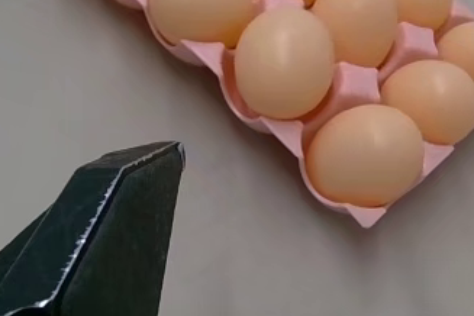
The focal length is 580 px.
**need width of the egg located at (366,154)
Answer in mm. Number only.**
43

